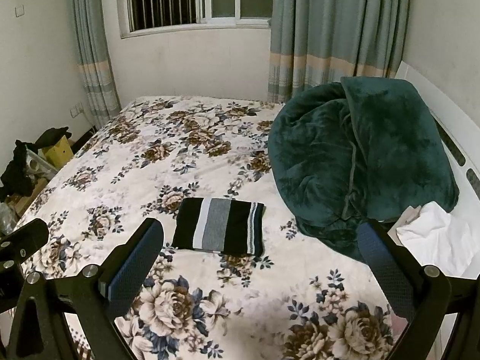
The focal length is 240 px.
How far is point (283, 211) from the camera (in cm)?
97.4
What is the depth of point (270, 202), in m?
1.01
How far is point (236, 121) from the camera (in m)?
1.47
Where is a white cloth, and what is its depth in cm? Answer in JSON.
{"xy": [441, 240], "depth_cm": 60.5}
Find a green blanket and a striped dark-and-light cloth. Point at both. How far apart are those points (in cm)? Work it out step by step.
Green blanket: at (356, 149), depth ≈ 88.5 cm
Striped dark-and-light cloth: at (227, 226), depth ≈ 90.3 cm
Difference in the image plane ≈ 60.0 cm
Depth difference = 90.3 − 88.5 = 1.8 cm
Distance = √(difference in the image plane² + depth difference²) = √(60.0² + 1.8²) = 60.0 cm
